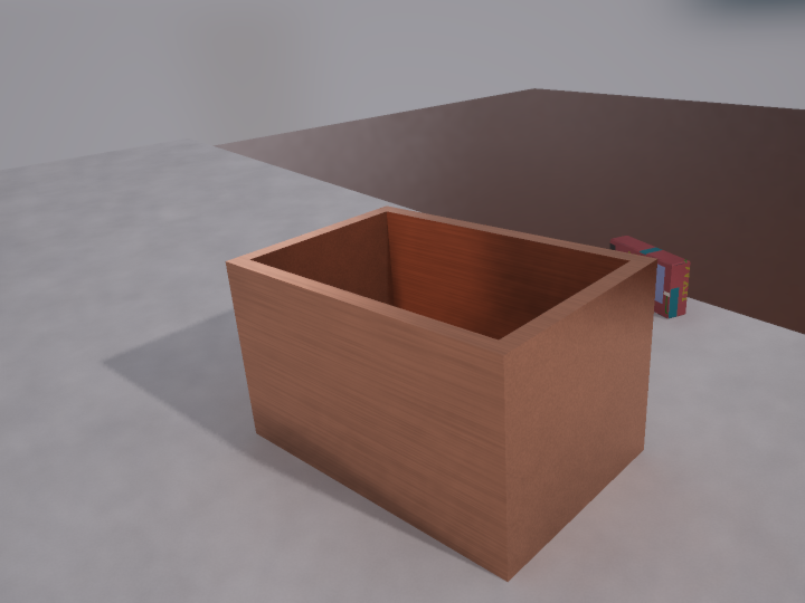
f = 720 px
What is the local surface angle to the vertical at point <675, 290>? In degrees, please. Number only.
0

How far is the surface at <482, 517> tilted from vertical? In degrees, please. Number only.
0

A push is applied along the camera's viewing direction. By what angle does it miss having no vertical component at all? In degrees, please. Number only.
23

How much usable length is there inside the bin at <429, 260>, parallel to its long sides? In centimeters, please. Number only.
14

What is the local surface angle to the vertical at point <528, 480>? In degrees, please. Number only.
0

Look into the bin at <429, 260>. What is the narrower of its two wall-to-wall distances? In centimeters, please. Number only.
9

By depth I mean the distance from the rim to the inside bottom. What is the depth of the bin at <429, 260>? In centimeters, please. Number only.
8

